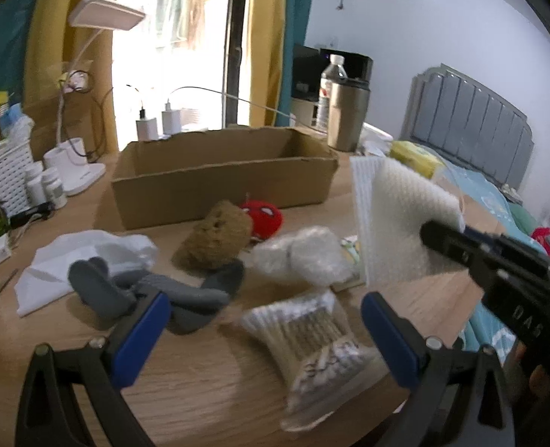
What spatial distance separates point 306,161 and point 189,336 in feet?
0.670

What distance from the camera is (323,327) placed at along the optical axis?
13.1cm

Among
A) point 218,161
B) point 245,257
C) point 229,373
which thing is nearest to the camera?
point 229,373

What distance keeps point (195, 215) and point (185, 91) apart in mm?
1743

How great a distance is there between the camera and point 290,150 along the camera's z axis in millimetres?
364

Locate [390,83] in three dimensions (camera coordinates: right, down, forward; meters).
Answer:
(1.073, -1.280, 1.624)

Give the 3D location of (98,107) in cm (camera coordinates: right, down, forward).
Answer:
(-36.0, -24.4, 32.7)

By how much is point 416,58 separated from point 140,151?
2.301 meters

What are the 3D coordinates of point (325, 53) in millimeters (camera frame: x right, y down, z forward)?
(453, -1453, 1544)

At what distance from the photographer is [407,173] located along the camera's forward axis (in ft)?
0.480

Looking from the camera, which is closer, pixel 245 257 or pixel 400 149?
pixel 245 257

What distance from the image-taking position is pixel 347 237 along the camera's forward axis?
25.5 centimetres

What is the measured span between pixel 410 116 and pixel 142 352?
232.4 cm

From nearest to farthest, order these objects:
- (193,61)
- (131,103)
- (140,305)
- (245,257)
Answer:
(140,305)
(245,257)
(193,61)
(131,103)

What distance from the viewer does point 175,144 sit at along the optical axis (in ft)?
0.958

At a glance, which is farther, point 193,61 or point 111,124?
point 193,61

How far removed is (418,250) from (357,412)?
0.119 meters

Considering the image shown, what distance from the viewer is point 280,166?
0.237 metres

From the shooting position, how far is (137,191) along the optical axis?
196mm

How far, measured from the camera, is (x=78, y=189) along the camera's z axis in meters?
0.268

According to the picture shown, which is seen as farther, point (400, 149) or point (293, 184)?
point (400, 149)

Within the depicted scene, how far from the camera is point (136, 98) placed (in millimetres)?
1479

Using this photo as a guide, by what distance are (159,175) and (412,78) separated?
2279 mm
